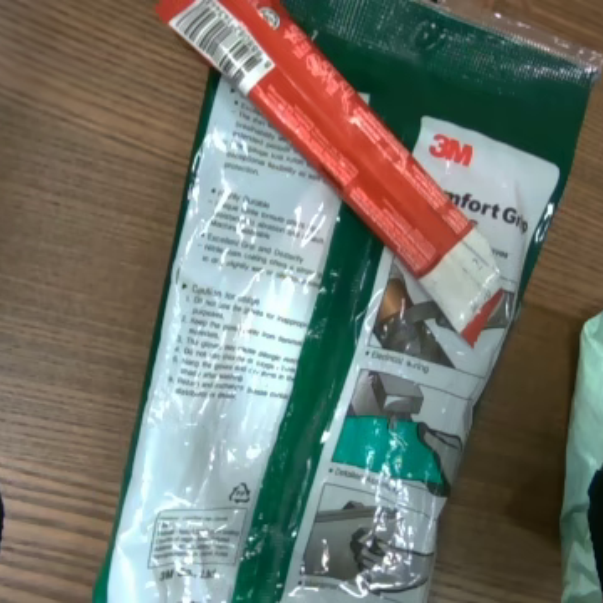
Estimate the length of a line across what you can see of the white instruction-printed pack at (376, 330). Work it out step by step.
Physical span ≈ 12.2 cm
Endpoints: (168, 280), (495, 359)
Span in the image = √((495 - 168)² + (359 - 280)²) = 336 px
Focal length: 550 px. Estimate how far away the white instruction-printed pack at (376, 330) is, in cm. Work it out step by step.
Depth = focal length × physical span / span in the image = 550 × 12.2 / 336 = 20.0 cm
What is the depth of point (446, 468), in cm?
20.6
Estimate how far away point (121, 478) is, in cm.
20.4
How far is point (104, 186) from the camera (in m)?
0.189
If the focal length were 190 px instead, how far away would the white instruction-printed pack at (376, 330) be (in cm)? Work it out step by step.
Depth = focal length × physical span / span in the image = 190 × 12.2 / 336 = 6.9 cm
